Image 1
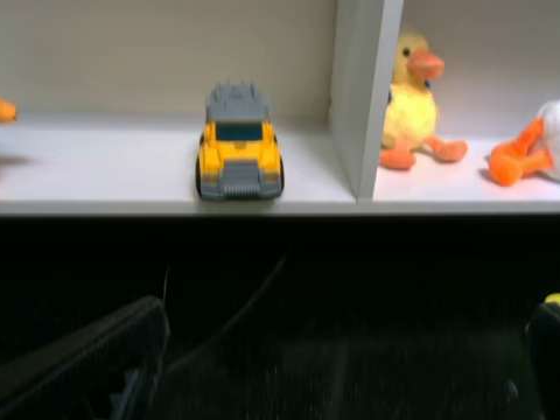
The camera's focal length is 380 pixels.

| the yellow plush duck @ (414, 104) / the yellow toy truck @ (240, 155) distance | 18.1 centimeters |
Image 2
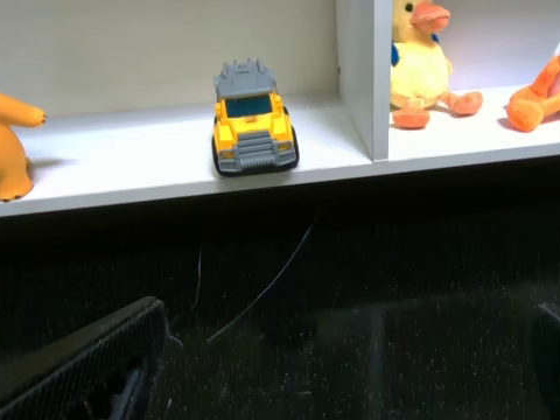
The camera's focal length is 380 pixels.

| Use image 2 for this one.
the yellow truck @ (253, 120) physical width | 5.5 centimeters |
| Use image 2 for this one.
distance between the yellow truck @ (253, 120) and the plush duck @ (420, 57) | 17.4 centimeters |
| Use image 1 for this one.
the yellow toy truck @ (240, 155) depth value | 26.1 centimeters |
